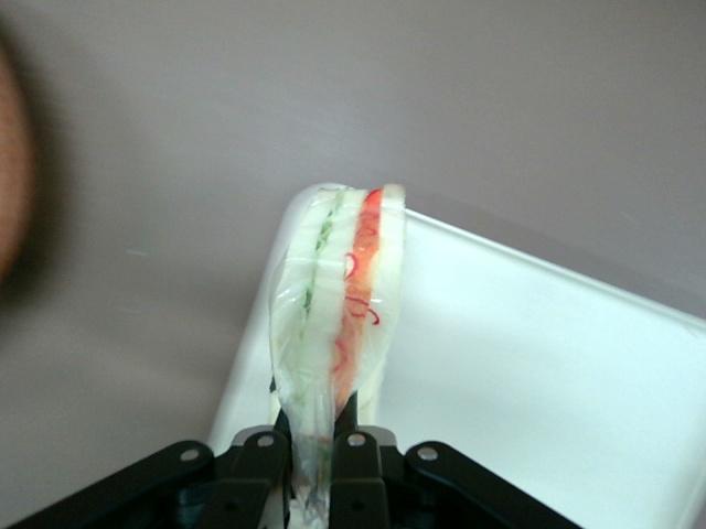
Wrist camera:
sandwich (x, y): (335, 320)
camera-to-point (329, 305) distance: 144 mm
